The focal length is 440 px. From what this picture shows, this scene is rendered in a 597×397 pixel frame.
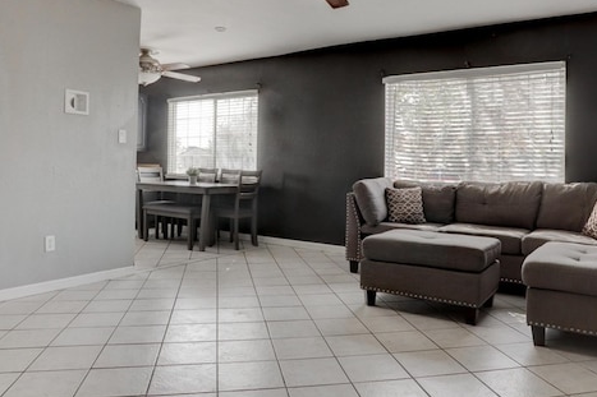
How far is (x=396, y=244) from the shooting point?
3.12 metres

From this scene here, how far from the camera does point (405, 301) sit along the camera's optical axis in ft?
11.3

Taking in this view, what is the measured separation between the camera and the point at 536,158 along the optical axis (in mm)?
4208

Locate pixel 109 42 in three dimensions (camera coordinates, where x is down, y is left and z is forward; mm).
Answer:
(-1389, 1681, 3870)

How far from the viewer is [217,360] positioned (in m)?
2.31

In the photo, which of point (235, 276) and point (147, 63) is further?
point (147, 63)

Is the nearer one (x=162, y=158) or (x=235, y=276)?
(x=235, y=276)

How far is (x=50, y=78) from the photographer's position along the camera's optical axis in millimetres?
3490

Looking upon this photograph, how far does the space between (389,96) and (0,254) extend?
3982 mm

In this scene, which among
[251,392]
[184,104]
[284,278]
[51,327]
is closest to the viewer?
[251,392]

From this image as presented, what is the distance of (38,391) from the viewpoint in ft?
6.50

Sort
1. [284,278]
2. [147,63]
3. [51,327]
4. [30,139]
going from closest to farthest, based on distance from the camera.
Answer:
[51,327] → [30,139] → [284,278] → [147,63]

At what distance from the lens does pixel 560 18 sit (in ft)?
13.2

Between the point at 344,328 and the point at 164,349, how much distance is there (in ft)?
3.59

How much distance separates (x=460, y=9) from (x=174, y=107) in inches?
181

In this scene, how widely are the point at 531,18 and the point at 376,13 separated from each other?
1493 mm

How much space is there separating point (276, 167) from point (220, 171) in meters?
0.87

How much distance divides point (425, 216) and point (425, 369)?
238cm

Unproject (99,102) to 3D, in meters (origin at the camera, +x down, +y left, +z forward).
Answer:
(-0.84, 1.75, 3.84)

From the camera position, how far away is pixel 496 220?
4.13 m

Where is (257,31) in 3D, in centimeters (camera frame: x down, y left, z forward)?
(-183, 44, 472)

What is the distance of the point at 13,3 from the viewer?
10.7 feet

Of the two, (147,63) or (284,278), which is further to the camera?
(147,63)
